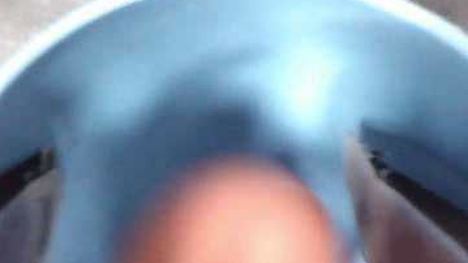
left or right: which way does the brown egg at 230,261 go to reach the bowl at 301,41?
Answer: Right.
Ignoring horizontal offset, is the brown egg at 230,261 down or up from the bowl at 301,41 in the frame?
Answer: Down.
